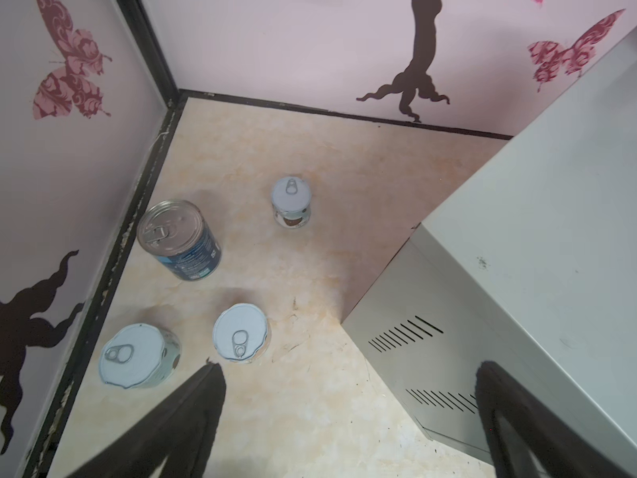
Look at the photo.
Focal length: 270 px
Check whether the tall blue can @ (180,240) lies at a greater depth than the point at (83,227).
no

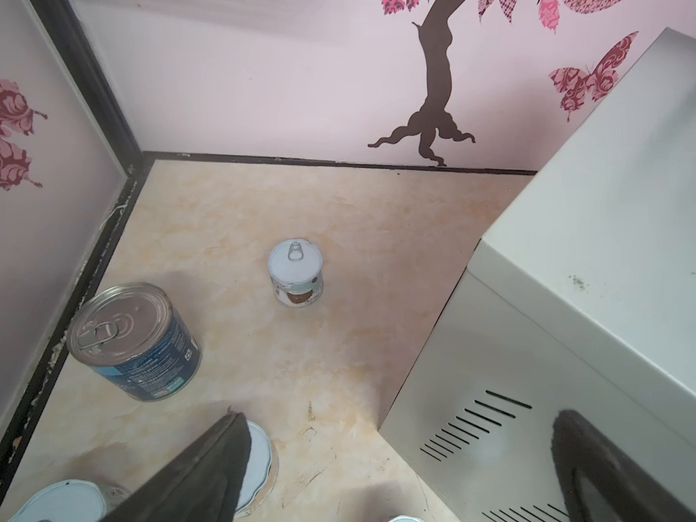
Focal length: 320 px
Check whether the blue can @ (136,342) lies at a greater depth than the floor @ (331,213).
no

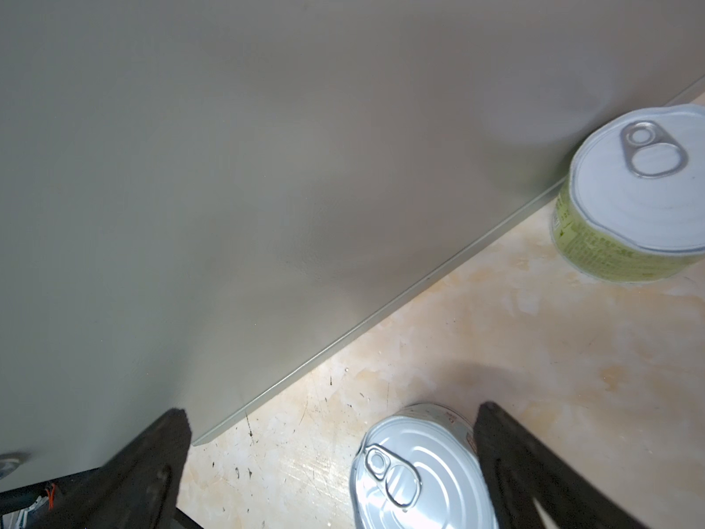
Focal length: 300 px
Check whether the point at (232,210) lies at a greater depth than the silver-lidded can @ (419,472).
no

